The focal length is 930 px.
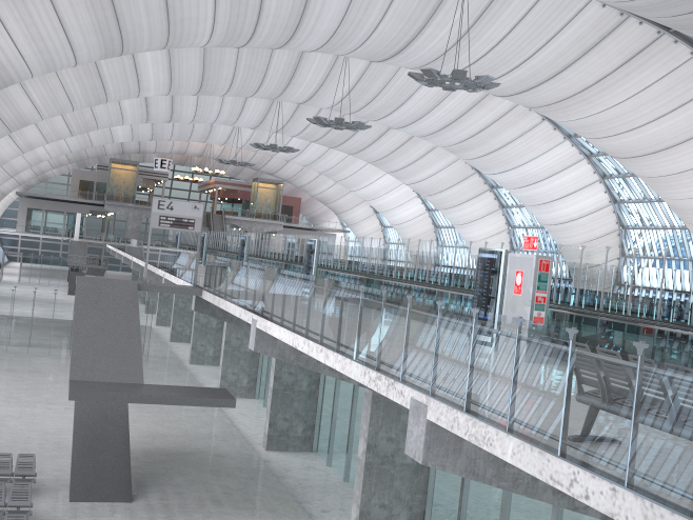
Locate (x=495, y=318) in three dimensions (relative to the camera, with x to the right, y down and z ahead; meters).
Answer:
(1.44, 0.56, 8.92)

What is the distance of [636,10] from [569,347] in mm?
30957

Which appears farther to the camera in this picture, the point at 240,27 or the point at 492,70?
the point at 492,70

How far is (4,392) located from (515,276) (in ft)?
84.0

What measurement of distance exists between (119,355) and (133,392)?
256 cm

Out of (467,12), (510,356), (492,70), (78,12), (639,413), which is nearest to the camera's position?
(639,413)

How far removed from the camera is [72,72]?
5674cm

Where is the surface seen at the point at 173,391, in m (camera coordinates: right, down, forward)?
(-3.98, 3.03, 21.89)

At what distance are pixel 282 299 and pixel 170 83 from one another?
46116 millimetres

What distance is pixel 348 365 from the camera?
13.4 meters

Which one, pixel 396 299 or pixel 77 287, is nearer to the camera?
pixel 396 299

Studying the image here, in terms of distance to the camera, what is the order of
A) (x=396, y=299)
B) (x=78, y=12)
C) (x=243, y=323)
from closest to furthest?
(x=396, y=299) < (x=243, y=323) < (x=78, y=12)

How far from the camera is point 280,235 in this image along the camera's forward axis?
47868 mm

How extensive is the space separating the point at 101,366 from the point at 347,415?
25.9 ft

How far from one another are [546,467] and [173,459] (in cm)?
2133

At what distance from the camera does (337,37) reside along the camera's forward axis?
45572 millimetres

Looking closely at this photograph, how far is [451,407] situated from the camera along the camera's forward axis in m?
9.75

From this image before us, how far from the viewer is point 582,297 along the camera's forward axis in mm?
19174

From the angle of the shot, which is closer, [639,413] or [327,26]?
[639,413]

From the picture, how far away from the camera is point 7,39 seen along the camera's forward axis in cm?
3942

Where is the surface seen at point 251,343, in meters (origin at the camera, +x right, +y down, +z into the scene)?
(-2.04, 1.80, 20.32)

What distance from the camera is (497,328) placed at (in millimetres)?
8859

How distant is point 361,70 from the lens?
60535 millimetres
